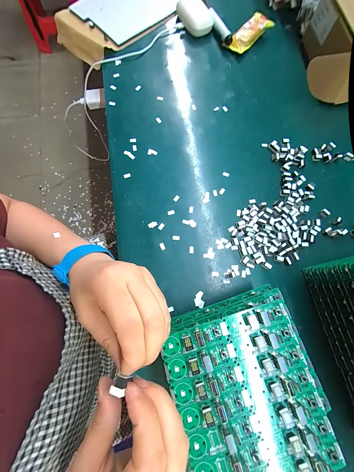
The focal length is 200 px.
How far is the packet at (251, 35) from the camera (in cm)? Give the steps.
Edges: (231, 51), (266, 17)
True span ≈ 10.7 cm
Span in the image = √((266 - 231)² + (51 - 17)²) = 49 px
Depth = focal length · true span / span in the image = 200 · 10.7 / 49 = 43.7 cm
